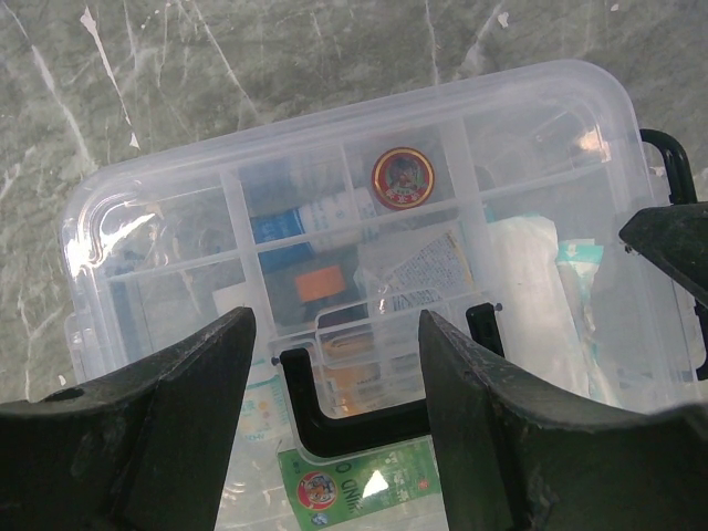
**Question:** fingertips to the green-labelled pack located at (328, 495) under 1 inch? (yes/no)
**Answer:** No

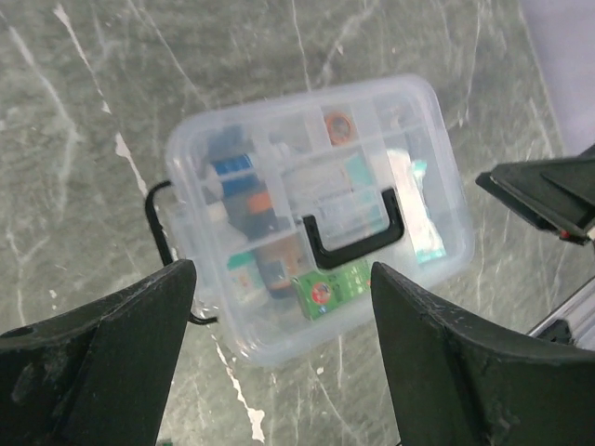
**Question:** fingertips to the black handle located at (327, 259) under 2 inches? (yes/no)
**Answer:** No

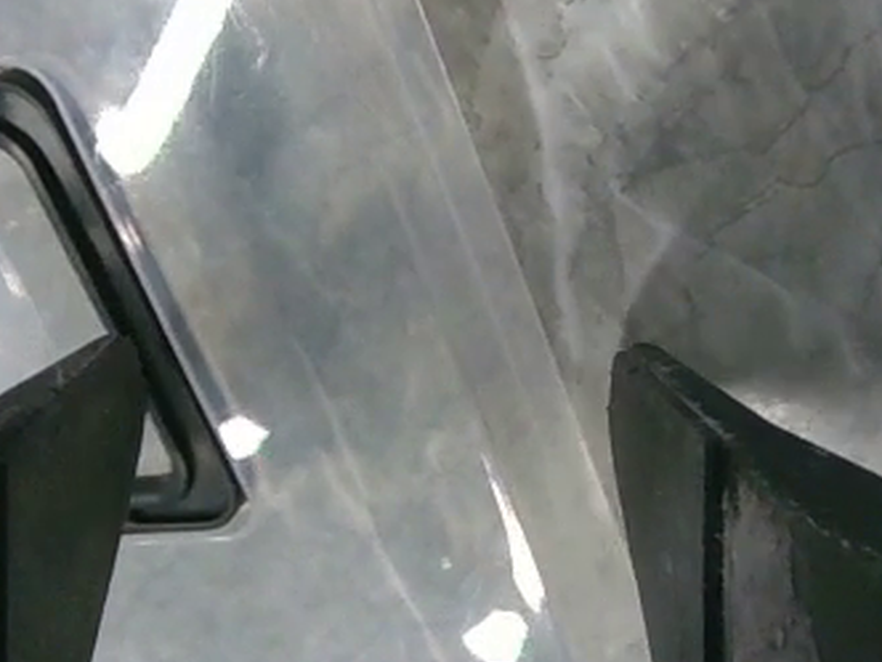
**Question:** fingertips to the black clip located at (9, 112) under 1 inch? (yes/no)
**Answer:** No

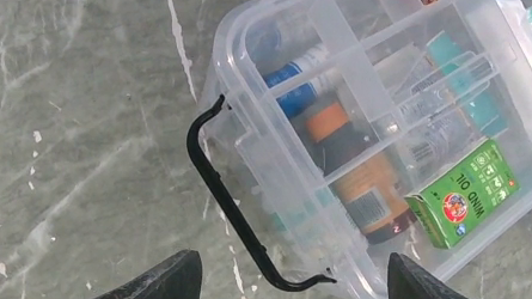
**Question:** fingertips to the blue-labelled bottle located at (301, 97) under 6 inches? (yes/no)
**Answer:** No

